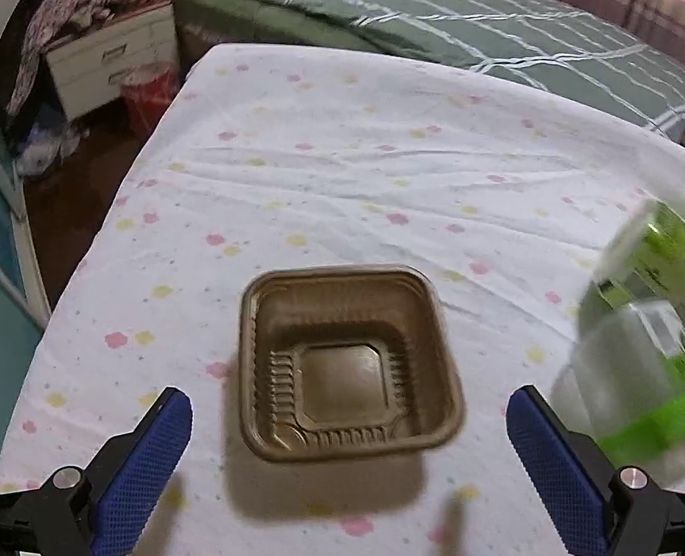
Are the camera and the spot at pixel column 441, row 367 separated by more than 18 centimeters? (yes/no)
no
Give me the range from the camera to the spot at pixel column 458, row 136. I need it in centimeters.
24.8 centimeters
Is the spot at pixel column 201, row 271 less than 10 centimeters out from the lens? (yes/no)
no
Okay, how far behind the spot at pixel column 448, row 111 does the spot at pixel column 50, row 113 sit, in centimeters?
105.5 centimeters
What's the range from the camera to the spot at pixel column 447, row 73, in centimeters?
26.8 centimeters
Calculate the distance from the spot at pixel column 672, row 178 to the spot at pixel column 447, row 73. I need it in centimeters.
20.9 centimeters
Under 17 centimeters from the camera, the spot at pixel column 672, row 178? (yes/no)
no
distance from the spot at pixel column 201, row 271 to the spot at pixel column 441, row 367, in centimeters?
11.5 centimeters
